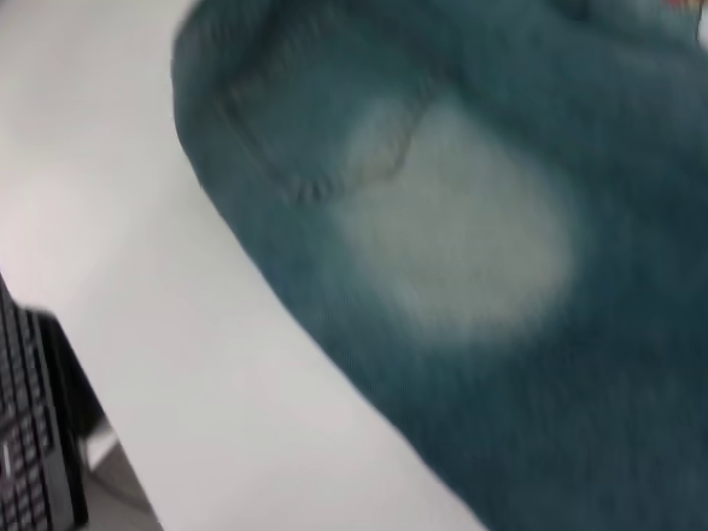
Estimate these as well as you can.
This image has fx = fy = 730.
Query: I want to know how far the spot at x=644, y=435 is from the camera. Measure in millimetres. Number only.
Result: 256
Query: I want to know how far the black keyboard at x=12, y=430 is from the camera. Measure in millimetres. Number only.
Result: 749
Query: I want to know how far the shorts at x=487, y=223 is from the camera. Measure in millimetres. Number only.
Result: 329
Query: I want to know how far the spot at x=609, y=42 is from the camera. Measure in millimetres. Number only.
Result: 334
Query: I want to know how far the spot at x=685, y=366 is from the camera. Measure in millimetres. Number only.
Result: 258
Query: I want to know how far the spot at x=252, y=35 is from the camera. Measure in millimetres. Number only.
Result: 484
